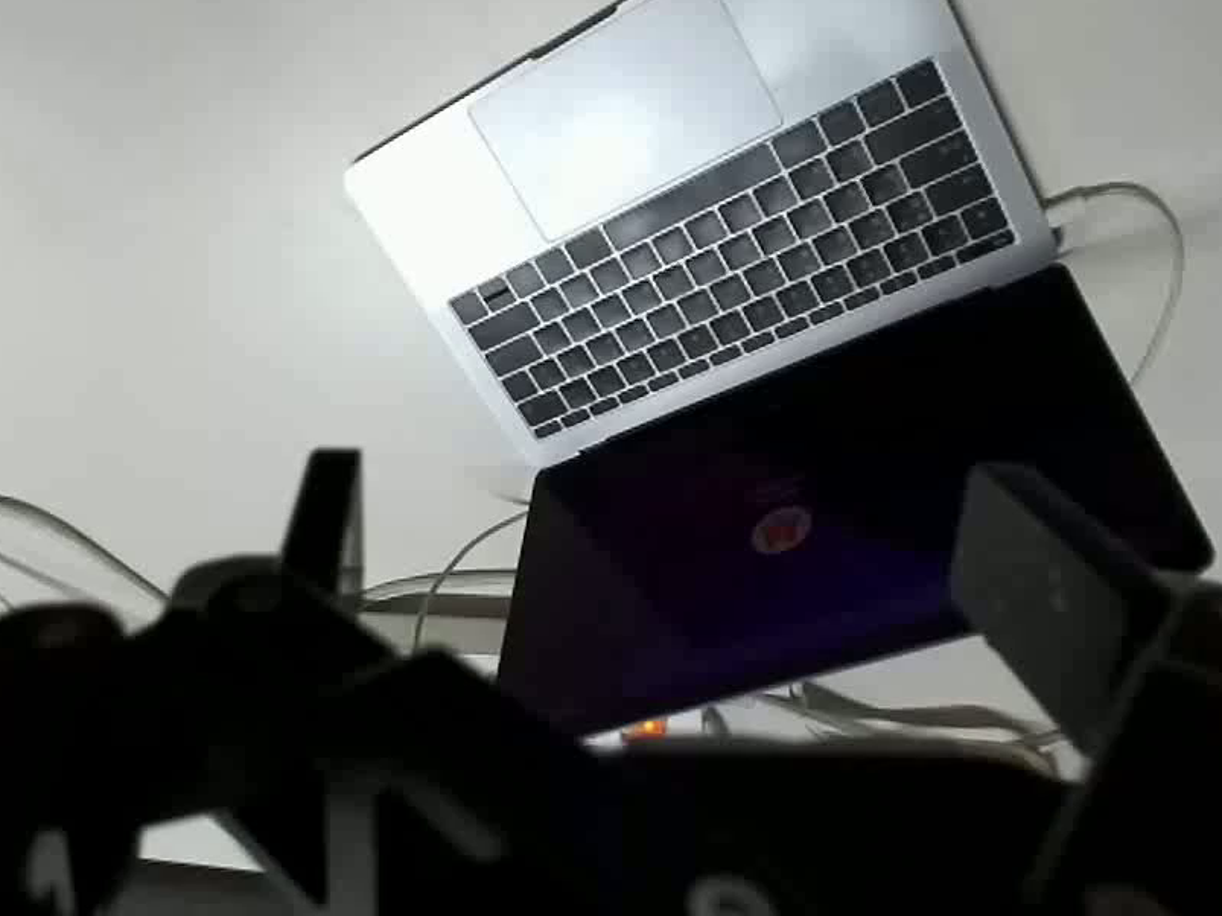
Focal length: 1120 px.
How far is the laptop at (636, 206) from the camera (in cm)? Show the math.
Real size ≈ 30.5 cm
Edge pixels: (422, 305), (969, 53)
Apparent size = √((969 - 422)² + (305 - 53)²) = 602 px
Distance = focal length × real size / apparent size = 1120 × 30.5 / 602 = 56.7 cm
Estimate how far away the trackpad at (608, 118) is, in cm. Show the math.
Real size ≈ 13.4 cm
Edge pixels: (507, 174), (744, 45)
Apparent size = √((744 - 507)² + (174 - 45)²) = 270 px
Distance = focal length × real size / apparent size = 1120 × 13.4 / 270 = 55.6 cm
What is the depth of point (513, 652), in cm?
55.7
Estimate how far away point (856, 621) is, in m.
0.446
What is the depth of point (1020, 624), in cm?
14.3
